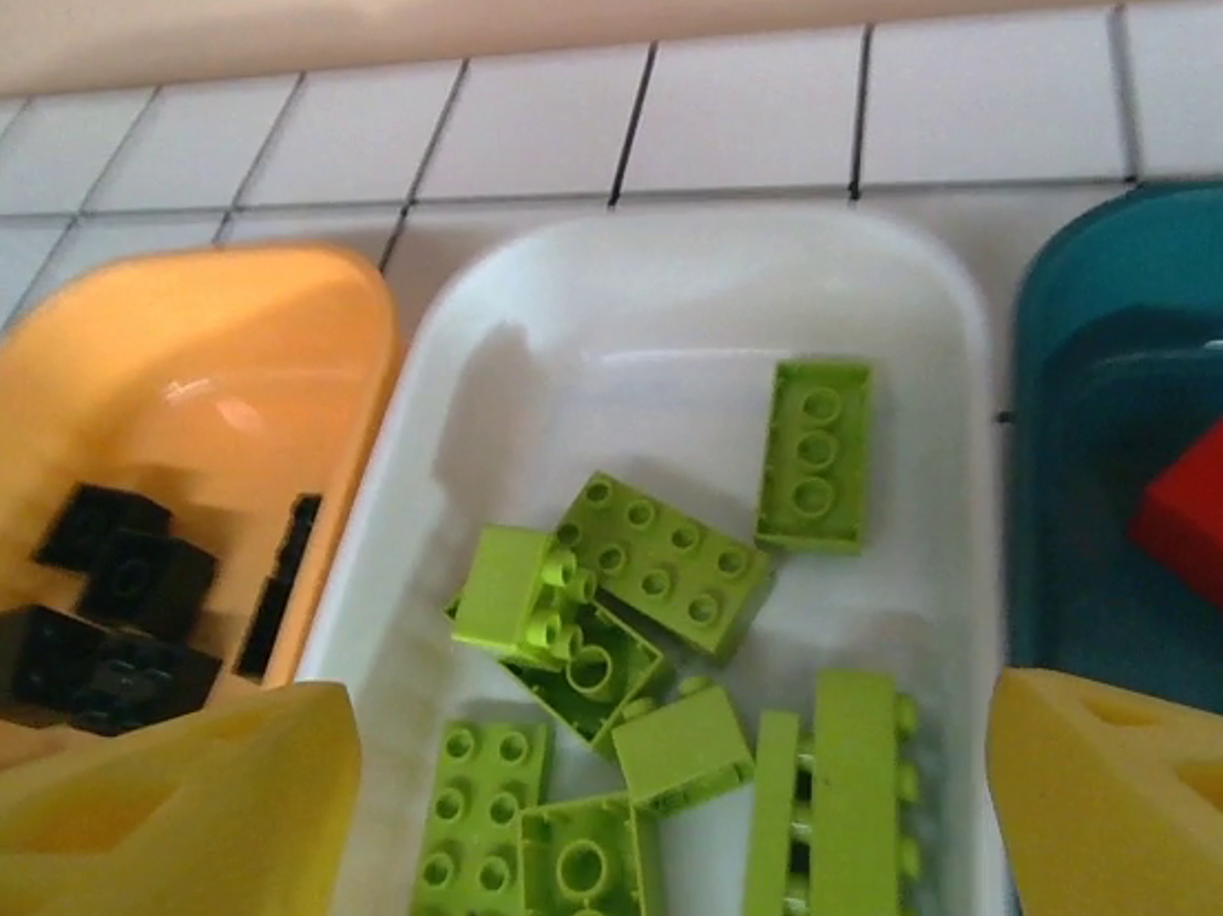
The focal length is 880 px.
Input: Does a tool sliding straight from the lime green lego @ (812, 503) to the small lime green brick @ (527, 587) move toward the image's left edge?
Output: yes
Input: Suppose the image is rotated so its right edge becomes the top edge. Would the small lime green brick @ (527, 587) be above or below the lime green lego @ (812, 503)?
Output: below
